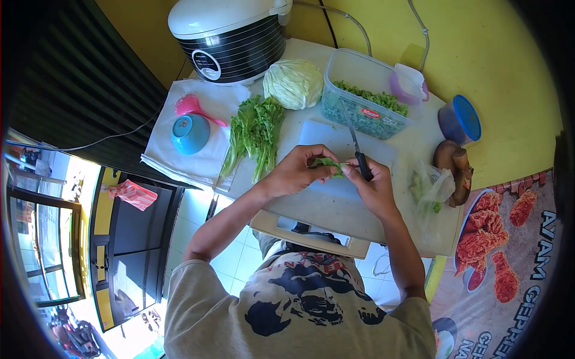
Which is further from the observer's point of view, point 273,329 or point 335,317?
point 335,317

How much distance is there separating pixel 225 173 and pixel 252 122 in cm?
12.3

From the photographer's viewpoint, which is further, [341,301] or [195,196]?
[195,196]

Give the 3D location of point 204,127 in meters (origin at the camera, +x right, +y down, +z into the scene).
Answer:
(-0.194, -0.117, 0.395)

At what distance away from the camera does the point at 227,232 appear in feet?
1.057

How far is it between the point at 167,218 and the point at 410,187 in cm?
153.5

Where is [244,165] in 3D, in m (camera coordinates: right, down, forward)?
(-0.091, -0.025, 0.388)

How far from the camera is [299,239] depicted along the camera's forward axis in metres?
0.394

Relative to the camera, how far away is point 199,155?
15.36 inches

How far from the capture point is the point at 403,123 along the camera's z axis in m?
0.315

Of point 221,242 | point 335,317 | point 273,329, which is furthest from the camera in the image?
point 221,242

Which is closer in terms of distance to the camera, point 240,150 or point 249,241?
point 240,150

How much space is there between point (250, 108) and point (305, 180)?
0.654 feet

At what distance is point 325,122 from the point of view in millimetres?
405

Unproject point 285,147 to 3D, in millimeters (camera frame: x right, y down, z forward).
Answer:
(-2, -62, 396)

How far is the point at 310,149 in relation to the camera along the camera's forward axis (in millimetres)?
309

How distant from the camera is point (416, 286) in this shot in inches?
10.25

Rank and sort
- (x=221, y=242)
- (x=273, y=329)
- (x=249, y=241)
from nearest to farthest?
(x=273, y=329) < (x=221, y=242) < (x=249, y=241)

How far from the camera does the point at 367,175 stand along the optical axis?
0.992 ft

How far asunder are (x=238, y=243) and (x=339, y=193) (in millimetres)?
1153

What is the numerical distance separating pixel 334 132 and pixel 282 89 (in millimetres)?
147

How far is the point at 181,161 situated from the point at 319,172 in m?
0.318

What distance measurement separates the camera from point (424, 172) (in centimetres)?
33.9
